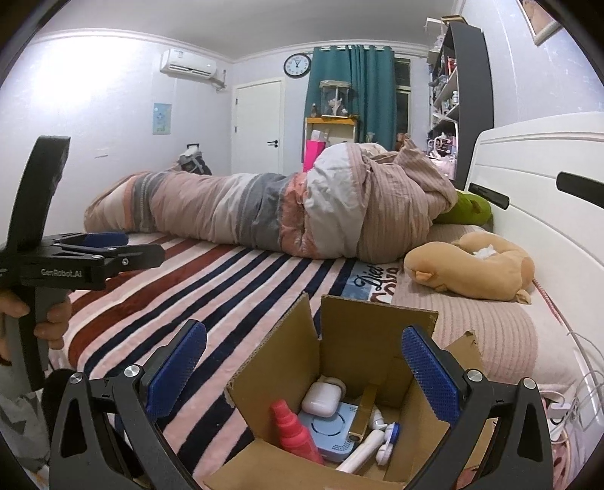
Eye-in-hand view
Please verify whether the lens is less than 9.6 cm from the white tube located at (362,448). no
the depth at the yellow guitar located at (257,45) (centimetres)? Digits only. not in view
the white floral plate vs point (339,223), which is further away not in the image
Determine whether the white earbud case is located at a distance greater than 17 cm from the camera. yes
